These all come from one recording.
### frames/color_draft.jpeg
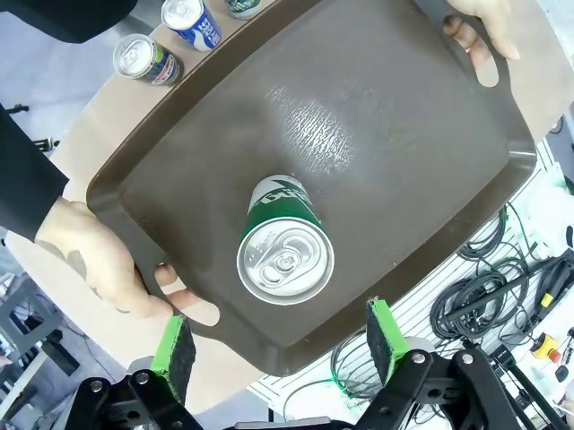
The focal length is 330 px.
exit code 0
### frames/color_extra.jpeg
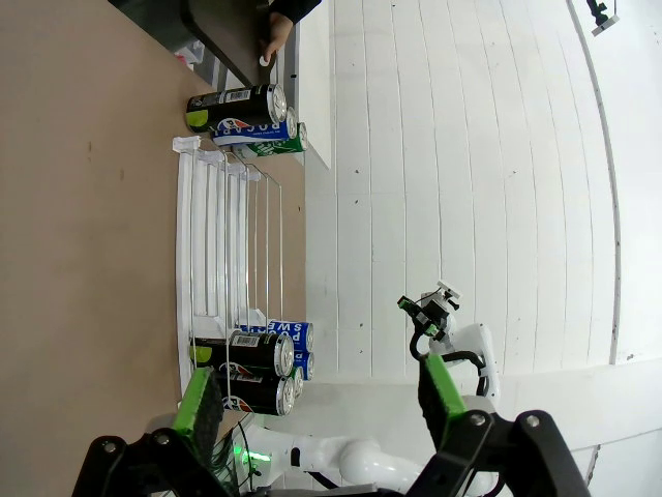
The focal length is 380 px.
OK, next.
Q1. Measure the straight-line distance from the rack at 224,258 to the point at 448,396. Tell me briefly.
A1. 536 millimeters

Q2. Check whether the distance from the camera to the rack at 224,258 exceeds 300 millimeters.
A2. yes

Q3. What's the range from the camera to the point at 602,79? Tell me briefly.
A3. The depth is 1868 millimeters.

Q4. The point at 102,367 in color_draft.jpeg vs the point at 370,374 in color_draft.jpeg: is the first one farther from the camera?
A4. yes

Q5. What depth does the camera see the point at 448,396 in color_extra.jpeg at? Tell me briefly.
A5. Close to 109 millimeters.

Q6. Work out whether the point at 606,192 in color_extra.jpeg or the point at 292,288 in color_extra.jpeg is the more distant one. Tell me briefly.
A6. The point at 606,192 in color_extra.jpeg.

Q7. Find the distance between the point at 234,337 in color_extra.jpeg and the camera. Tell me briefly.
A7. 473 millimeters or so.

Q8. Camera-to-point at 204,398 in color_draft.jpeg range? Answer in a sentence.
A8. The camera is 642 millimeters from the point at 204,398 in color_draft.jpeg.

